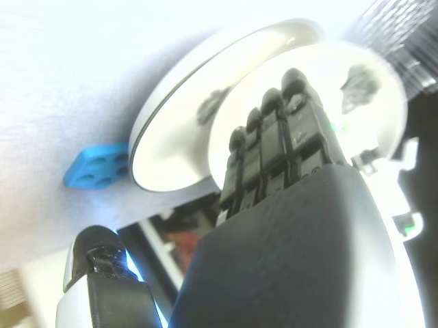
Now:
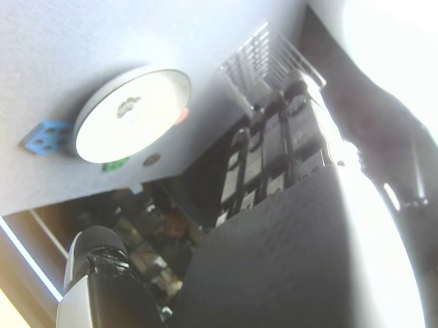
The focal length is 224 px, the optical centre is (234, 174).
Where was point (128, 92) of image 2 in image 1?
[211, 84]
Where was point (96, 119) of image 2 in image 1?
[165, 135]
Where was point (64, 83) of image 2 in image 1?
[94, 85]
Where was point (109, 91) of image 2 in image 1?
[169, 92]
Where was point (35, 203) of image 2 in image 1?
[117, 225]
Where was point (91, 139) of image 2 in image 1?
[161, 163]
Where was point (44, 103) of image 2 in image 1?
[71, 124]
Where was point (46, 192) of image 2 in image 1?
[126, 215]
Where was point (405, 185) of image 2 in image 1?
out of view
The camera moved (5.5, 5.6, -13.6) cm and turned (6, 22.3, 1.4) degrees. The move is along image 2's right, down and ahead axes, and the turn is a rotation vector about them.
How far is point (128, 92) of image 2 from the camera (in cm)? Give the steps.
In image 1: (211, 84)
Lens distortion: small
Without the rotation = (211, 84) rotated by (-6, -22.3, -1.4) degrees = (115, 103)
Parallax in x = 115 − 128 = -13 px
Pixels from centre = 115 − 234 = -119 px
Depth = (focal length × move right − pixels from centre × move ahead) / parallax = (224 × 5.5 − (-119) × (-13.6)) / (-13) = (1232 − 1618.4) / (-13) = -386.4 / (-13) = 29.7 cm
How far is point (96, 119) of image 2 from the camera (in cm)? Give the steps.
In image 1: (165, 135)
Lens distortion: small
Without the rotation = (165, 135) rotated by (-6, -22.3, -1.4) degrees = (51, 156)
Parallax in x = 51 − 96 = -45 px
Pixels from centre = 51 − 234 = -183 px
Depth = (focal length × move right − pixels from centre × move ahead) / parallax = (224 × 5.5 − (-183) × (-13.6)) / (-45) = (1232 − 2488.8) / (-45) = -1256.8 / (-45) = 27.9 cm
